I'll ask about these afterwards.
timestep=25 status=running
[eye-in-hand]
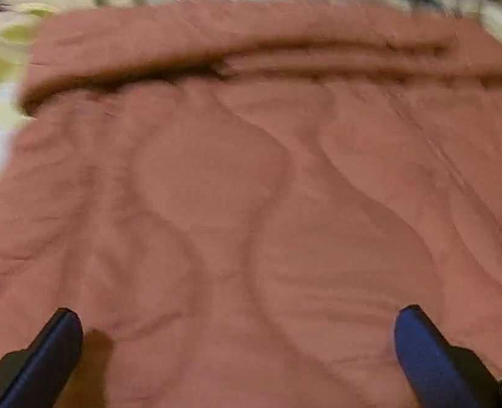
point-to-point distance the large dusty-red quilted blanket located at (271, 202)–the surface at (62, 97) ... 0.161 m
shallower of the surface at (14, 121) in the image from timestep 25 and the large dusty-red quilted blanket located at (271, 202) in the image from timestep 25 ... The large dusty-red quilted blanket located at (271, 202) in the image from timestep 25
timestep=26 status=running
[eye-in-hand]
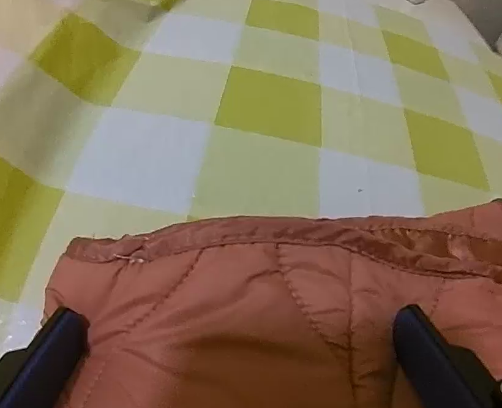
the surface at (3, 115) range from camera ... 0.140 m
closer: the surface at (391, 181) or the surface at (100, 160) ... The surface at (100, 160)
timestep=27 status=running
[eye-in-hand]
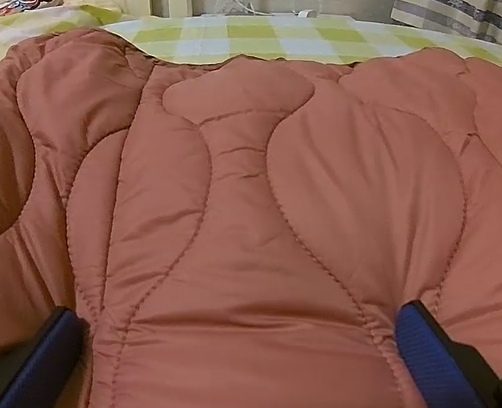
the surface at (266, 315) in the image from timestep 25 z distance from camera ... 0.118 m
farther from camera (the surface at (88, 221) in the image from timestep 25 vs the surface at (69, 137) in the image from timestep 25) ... The surface at (69, 137) in the image from timestep 25
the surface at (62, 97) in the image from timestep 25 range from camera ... 0.221 m
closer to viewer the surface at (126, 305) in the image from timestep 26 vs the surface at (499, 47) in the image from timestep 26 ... The surface at (126, 305) in the image from timestep 26
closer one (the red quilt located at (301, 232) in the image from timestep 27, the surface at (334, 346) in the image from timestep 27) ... The surface at (334, 346) in the image from timestep 27
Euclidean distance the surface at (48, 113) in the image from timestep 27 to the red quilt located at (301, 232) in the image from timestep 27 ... 0.120 m
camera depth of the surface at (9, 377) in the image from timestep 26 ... 0.070 m
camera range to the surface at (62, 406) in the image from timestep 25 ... 0.091 m
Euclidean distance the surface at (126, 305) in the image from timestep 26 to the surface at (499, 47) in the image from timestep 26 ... 0.984 m
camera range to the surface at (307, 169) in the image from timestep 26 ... 0.186 m
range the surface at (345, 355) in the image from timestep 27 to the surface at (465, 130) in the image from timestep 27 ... 0.122 m
